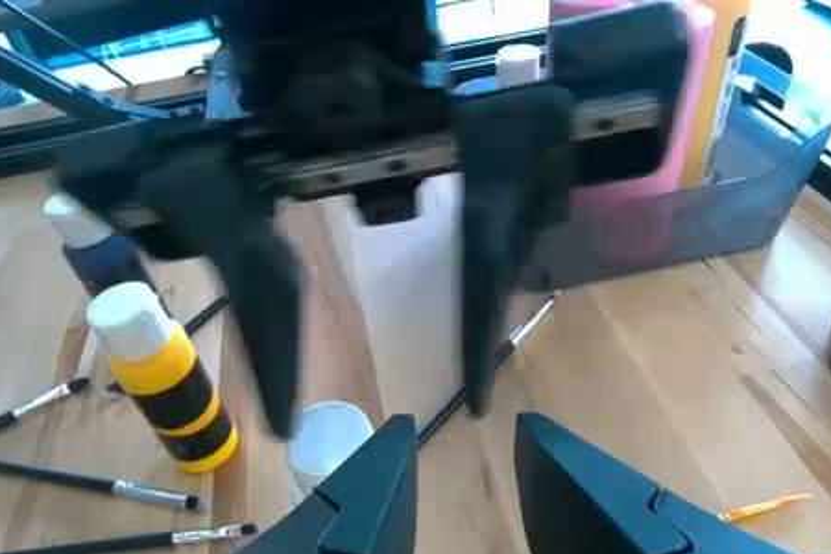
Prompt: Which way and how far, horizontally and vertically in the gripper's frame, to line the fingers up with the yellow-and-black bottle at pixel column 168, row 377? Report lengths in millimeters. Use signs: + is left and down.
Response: (+116, +50)

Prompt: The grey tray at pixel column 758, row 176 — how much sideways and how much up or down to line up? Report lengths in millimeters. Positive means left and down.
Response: (-173, -22)

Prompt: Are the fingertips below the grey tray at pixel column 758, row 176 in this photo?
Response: yes

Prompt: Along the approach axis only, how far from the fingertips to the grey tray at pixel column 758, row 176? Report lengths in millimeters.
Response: 238

